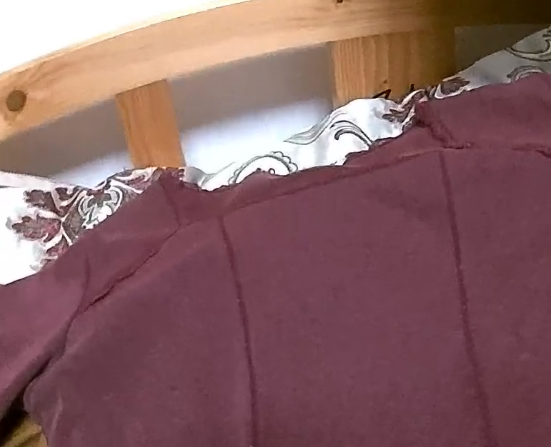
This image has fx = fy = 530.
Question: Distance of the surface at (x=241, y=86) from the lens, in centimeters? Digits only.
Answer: 47.8

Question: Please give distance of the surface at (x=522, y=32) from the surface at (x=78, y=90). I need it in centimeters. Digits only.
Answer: 41.3

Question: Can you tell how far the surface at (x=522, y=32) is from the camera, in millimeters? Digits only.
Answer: 468

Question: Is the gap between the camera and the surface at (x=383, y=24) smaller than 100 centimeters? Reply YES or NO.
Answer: YES.

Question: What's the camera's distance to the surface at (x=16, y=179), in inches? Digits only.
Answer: 17.4

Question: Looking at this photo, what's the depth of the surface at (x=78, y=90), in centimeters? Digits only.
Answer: 42.4

